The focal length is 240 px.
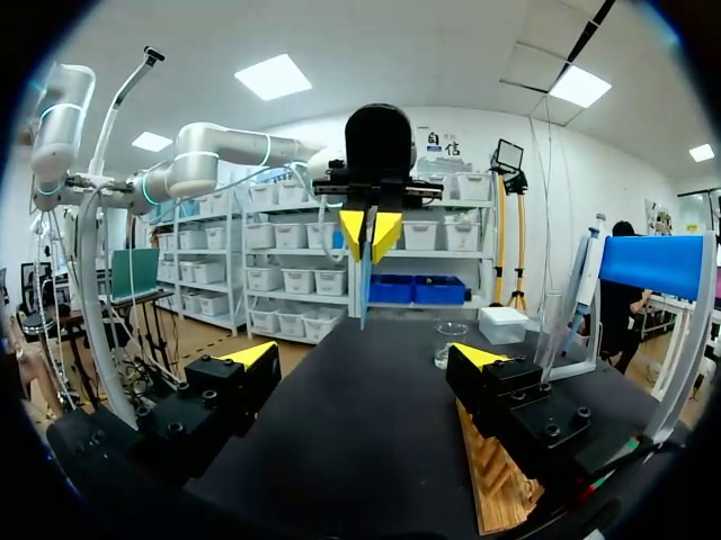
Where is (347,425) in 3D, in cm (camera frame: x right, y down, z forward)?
(-2.5, 22.3, 27.2)

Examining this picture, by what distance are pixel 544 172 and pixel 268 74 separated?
10.037ft

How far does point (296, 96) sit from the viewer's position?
202.7 centimetres

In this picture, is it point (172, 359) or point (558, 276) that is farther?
point (558, 276)

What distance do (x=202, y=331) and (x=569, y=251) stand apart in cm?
442.8

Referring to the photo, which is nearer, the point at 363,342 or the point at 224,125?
the point at 363,342

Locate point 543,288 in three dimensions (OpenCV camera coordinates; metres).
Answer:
(1.985, 0.273, 2.099)

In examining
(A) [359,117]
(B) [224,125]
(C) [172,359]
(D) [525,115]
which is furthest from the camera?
(B) [224,125]

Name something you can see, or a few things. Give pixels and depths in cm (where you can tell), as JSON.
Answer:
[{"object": "glass beaker", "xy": [451, 339]}, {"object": "white box", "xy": [501, 324], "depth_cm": 49.9}]

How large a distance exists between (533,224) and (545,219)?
19.1 cm

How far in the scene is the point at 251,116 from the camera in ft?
7.504

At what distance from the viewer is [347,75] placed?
5.708 ft

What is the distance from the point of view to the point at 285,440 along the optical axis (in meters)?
0.229

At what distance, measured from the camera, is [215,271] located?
2.546m

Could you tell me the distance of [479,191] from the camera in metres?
1.722

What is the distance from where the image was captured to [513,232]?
2.126m

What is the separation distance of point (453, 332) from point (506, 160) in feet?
5.423

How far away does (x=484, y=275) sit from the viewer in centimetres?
213.7
